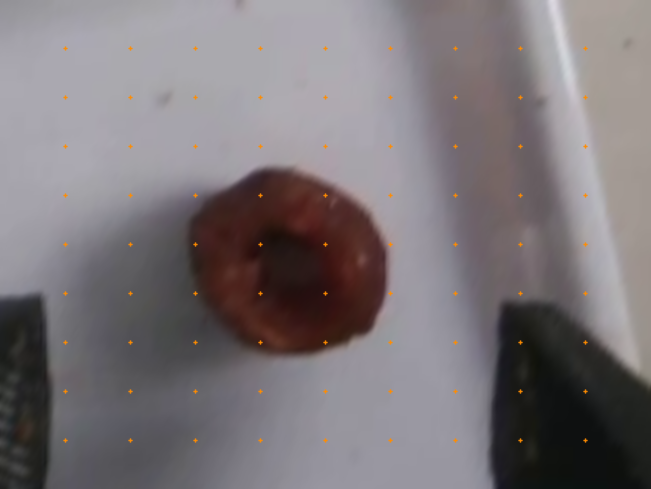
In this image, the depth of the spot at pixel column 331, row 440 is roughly fifteen centimetres.
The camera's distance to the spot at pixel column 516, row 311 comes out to twelve centimetres.
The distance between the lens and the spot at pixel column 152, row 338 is fifteen centimetres.
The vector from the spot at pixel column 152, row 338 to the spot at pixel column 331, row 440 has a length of three centimetres.
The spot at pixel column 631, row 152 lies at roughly fifteen centimetres from the camera.
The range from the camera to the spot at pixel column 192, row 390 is fifteen centimetres.
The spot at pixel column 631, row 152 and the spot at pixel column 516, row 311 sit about five centimetres from each other.
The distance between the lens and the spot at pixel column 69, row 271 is fourteen centimetres.
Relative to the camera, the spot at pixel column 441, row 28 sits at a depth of fourteen centimetres.
